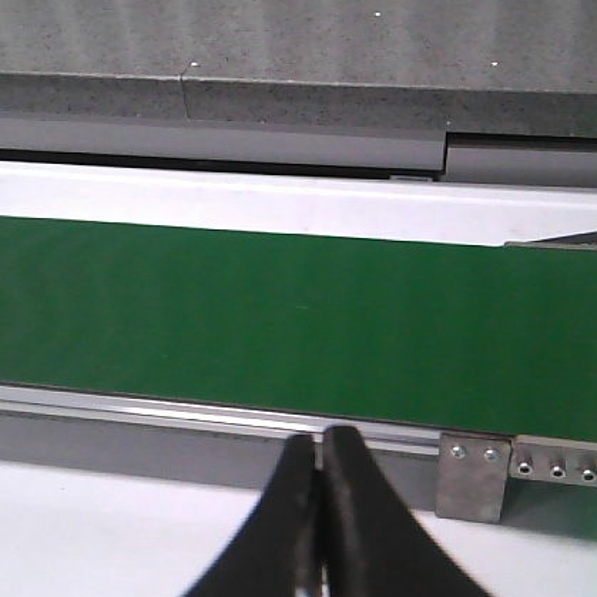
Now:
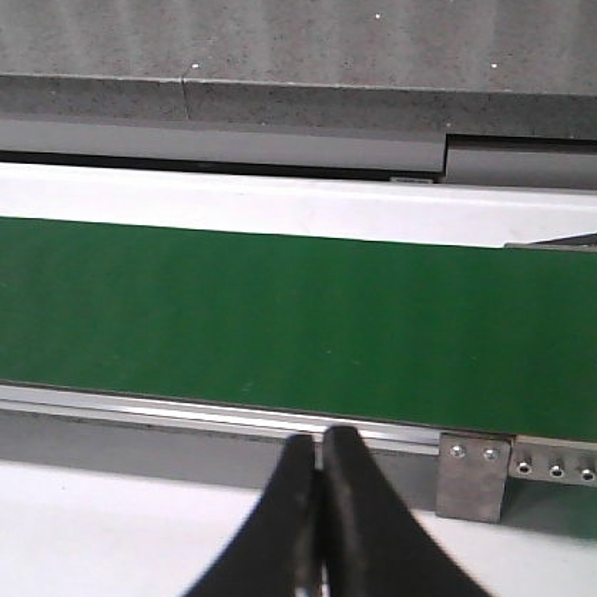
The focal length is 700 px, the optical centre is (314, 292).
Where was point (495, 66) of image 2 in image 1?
[495, 64]
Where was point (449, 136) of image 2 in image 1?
[449, 134]
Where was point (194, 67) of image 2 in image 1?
[193, 65]
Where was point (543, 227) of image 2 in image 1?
[544, 225]
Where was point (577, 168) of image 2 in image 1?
[578, 167]
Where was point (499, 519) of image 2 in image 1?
[499, 519]
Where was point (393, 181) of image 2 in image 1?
[393, 179]
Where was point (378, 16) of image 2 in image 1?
[378, 14]
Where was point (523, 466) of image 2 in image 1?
[524, 467]
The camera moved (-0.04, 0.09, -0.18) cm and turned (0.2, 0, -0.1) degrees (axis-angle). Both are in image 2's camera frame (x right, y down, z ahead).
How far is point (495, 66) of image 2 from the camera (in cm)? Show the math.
In image 1: (495, 64)
Lens distortion: small
With the camera's turn undone = (495, 64) rotated by (-0.2, 0, 0.1) degrees = (495, 67)
Parallax in y = 67 - 66 = 1 px, too small to triangulate
Estimated depth ≈ 60.1 cm
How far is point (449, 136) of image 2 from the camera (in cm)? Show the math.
In image 1: (449, 134)
Lens distortion: small
With the camera's turn undone = (449, 134) rotated by (-0.2, 0, 0.1) degrees = (449, 137)
Parallax in y = 137 - 136 = 1 px, too small to triangulate
Estimated depth ≈ 62.4 cm
